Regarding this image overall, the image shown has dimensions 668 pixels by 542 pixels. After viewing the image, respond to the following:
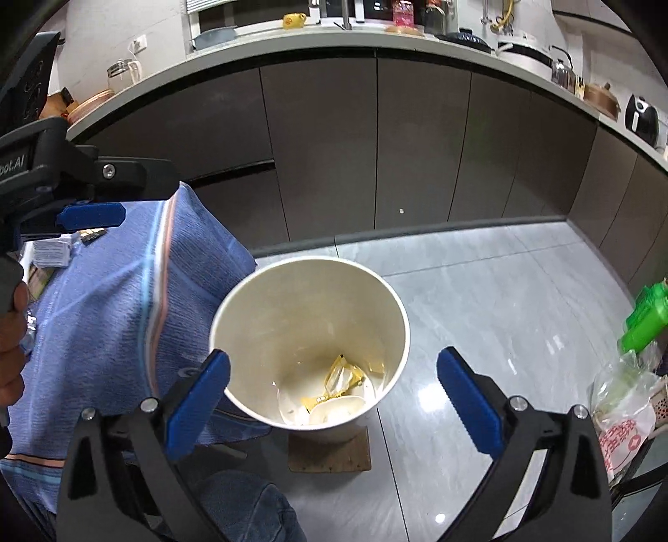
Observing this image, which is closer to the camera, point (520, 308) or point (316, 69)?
point (316, 69)

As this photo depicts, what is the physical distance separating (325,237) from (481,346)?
69.0 cm

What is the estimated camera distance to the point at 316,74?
551 millimetres

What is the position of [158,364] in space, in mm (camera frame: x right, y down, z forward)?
(-145, 72, 165)

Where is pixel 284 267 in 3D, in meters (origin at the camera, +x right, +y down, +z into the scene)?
(-0.059, -0.011, 0.294)

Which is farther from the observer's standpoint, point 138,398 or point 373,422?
point 373,422

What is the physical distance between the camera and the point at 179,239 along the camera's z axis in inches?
8.03

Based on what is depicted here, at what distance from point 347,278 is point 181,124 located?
2.342 ft

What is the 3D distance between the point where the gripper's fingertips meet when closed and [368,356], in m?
0.267

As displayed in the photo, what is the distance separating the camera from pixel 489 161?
2.676 ft

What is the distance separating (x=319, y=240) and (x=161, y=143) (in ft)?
2.284

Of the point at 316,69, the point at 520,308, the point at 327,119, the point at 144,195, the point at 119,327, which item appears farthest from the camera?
the point at 520,308

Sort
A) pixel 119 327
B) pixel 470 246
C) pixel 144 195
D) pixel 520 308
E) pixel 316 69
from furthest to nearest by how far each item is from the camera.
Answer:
pixel 470 246, pixel 520 308, pixel 316 69, pixel 119 327, pixel 144 195

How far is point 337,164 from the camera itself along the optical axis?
2.552 ft

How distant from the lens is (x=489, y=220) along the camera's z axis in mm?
1048

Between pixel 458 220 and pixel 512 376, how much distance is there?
699 millimetres

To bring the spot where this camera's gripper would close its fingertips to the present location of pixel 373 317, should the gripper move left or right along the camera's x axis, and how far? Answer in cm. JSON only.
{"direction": "right", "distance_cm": 4.5}

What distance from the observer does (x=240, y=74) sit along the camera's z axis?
0.507 m

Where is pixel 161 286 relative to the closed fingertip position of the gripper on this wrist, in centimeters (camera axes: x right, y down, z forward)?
(-13.9, -2.9, 4.0)

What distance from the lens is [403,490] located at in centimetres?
43.4

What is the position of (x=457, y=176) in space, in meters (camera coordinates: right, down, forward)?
(0.474, -0.390, 0.859)

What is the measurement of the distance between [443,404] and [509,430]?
64.5cm

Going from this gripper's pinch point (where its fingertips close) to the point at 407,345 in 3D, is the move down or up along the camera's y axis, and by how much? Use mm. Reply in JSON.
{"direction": "down", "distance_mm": 22}

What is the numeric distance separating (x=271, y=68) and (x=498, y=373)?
109.2cm

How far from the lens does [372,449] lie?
1.704 ft

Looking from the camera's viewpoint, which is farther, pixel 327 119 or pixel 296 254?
pixel 296 254

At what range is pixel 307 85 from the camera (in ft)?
1.873
